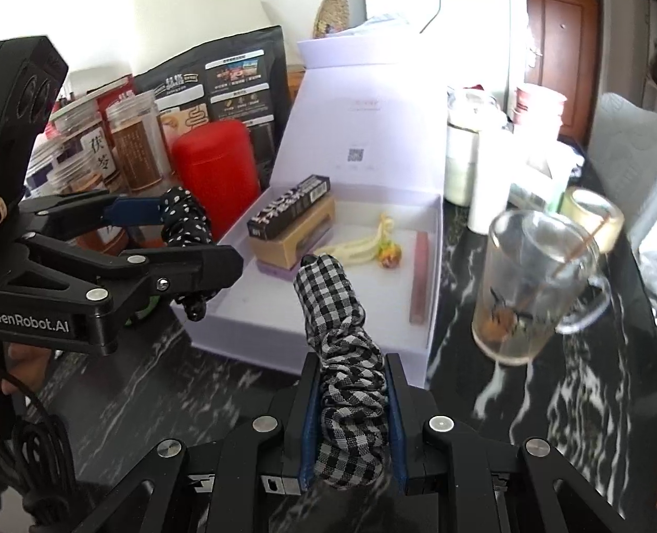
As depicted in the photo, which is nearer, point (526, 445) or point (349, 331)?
point (526, 445)

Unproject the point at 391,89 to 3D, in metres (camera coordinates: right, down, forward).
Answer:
(0.084, -0.250, 0.396)

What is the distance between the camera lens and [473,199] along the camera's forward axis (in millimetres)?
368

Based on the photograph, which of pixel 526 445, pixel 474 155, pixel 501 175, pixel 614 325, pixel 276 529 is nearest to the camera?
pixel 526 445

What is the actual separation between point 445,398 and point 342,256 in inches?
7.11

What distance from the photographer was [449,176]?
405 millimetres

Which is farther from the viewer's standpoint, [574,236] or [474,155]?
[474,155]

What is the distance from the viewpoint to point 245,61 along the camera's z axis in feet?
1.24

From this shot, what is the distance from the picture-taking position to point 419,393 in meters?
0.09

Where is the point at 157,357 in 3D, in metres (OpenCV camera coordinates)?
(-0.177, 0.091, 0.287)

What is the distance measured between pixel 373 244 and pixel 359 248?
0.02 meters

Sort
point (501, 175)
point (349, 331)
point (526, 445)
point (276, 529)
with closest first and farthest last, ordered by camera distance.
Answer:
point (526, 445) < point (349, 331) < point (276, 529) < point (501, 175)

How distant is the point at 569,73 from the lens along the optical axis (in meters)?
2.23

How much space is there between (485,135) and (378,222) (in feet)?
0.56

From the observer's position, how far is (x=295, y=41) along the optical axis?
68.5 cm

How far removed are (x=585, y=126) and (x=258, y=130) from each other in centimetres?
384.2

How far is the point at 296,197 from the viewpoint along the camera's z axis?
0.34 metres

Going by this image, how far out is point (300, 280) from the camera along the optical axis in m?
0.13

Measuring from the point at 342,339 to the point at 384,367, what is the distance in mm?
17

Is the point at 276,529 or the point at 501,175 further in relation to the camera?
the point at 501,175

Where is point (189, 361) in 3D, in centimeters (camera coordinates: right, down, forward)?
(-13.6, 9.0, 28.1)

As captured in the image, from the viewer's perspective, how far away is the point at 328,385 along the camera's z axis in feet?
0.32

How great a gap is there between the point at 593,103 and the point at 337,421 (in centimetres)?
399.7
